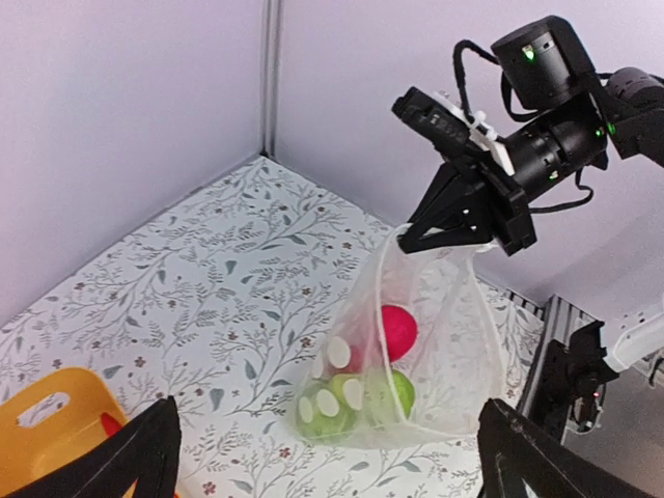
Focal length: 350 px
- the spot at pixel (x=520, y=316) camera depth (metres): 0.57
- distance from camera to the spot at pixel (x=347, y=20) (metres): 0.55
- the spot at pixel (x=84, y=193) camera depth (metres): 0.48
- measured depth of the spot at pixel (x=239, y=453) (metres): 0.37
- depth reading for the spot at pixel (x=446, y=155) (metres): 0.23
